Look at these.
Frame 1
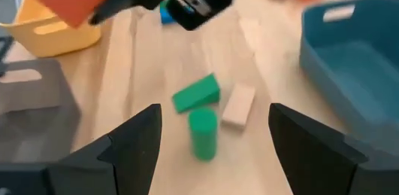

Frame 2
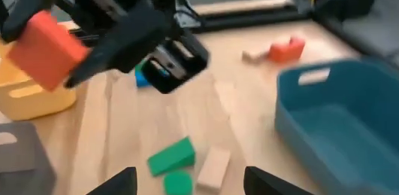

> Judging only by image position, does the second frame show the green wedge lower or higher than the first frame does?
lower
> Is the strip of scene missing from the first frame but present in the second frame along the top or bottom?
top
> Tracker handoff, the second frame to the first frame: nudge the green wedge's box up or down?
up
